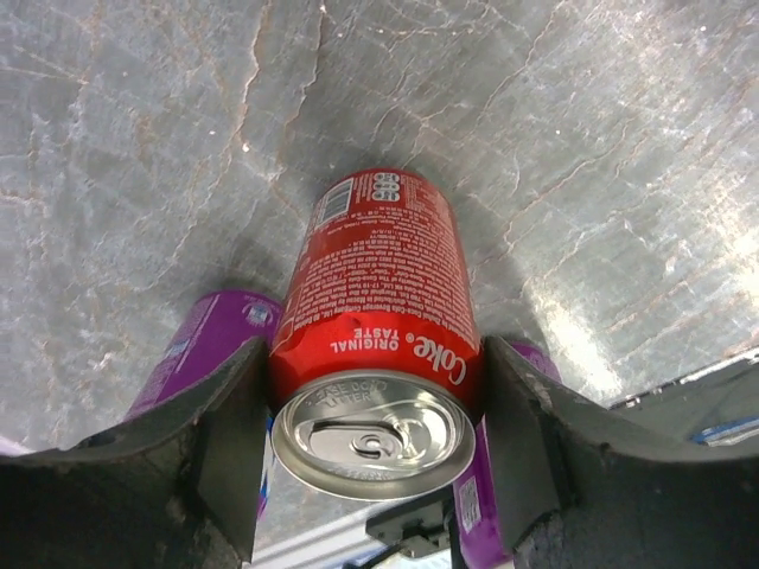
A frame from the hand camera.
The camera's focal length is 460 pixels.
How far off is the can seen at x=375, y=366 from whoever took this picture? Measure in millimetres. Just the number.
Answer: 109
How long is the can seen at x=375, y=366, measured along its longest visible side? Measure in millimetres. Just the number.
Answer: 115
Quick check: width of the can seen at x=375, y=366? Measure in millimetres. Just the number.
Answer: 55
